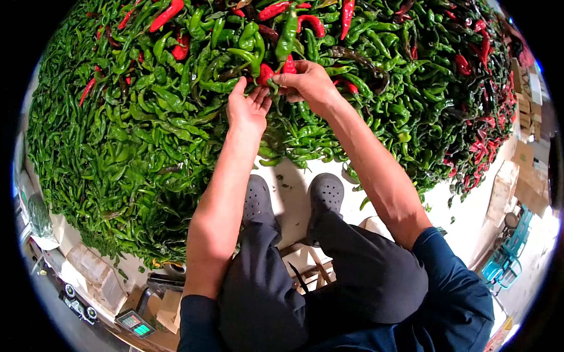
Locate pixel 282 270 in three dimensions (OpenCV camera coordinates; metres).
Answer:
(-0.008, 0.161, 0.281)

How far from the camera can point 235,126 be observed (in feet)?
0.962

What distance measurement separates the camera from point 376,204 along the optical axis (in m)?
0.303

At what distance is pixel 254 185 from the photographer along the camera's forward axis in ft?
1.713

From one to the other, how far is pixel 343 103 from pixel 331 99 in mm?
20

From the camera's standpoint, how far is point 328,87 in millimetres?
266

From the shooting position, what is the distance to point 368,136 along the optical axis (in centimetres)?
27.3

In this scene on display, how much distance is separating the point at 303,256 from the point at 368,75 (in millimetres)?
689

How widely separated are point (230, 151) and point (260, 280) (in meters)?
0.206

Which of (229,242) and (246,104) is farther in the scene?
(246,104)

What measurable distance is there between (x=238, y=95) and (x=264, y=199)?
0.324 m

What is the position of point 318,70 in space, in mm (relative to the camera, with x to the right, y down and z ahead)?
(56, -191, 274)

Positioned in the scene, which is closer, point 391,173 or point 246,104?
point 391,173

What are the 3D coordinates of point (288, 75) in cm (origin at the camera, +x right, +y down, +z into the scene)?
(0.1, -17.9, 28.0)

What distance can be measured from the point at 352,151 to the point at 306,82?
5.62 inches

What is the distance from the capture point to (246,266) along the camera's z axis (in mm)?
244

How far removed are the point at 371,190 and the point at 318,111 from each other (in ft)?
0.564

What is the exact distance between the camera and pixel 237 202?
0.291m

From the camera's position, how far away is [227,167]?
28.1 centimetres

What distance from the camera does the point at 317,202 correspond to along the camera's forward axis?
1.887 ft
